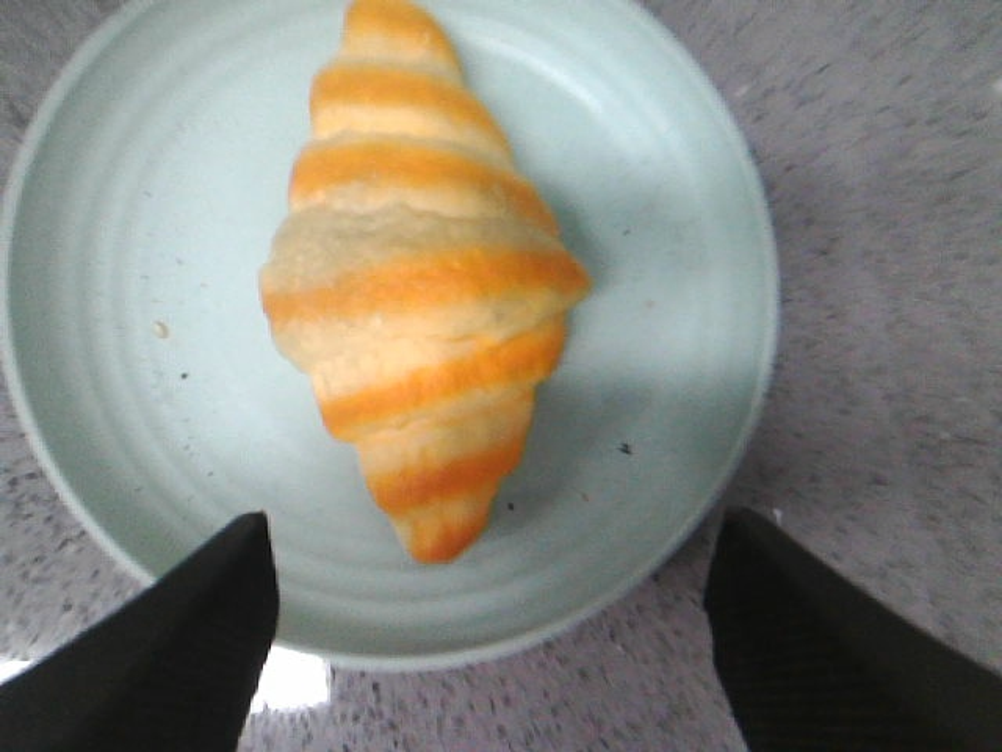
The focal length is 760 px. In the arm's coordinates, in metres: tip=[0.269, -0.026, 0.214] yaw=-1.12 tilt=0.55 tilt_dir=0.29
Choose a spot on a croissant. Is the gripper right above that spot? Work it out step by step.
Croissant: at (423, 282)
Going straight down, the gripper lands at: (480, 543)
Offset right in the image ≈ -0.013 m
Offset up in the image ≈ 0.058 m
Image right, in the arm's axes = (cos(yaw), sin(yaw)) = (cos(-1.12), sin(-1.12)) = (0.436, -0.900)
Image up, in the arm's axes = (-sin(yaw), cos(yaw)) = (0.900, 0.436)
Move = offset right × image right + offset up × image up = -0.013 × (0.436, -0.900) + 0.058 × (0.900, 0.436) = (0.047, 0.037) m
New position = tip + move = (0.269, -0.026) + (0.047, 0.037) = (0.316, 0.011) m
Distance to move = √(0.047² + 0.037²) = 0.060 m
Lined up (within 0.02 m)? 0.060 ≥ 0.02, so no
